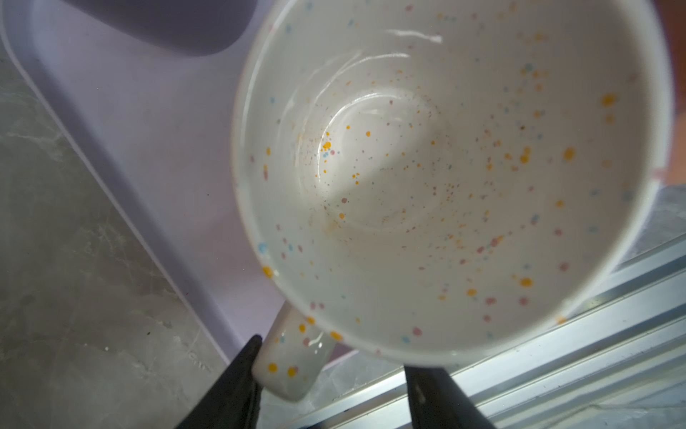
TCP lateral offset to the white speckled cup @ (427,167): right by 5.2 cm
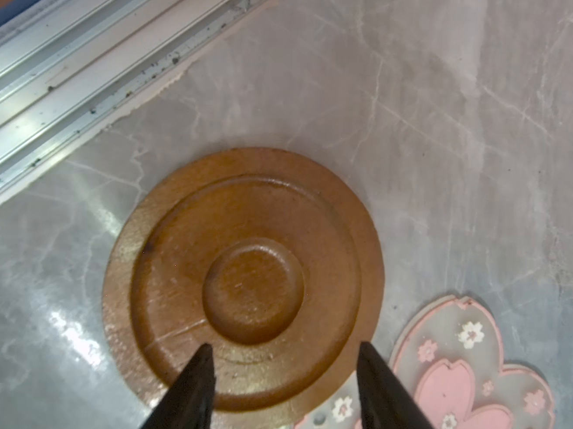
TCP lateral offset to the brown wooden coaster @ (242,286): left by 1.6 cm
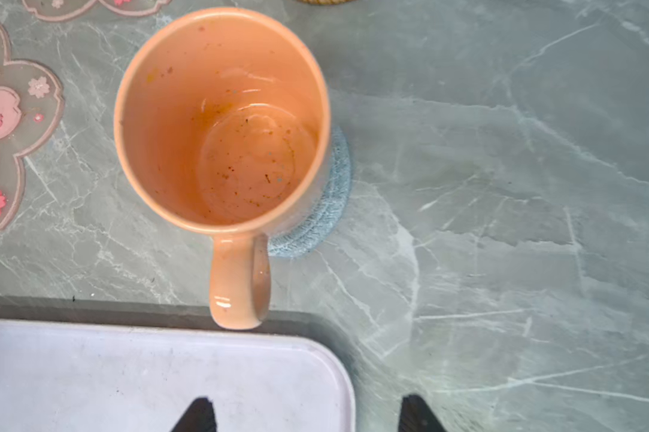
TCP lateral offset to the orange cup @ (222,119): left by 5.0 cm
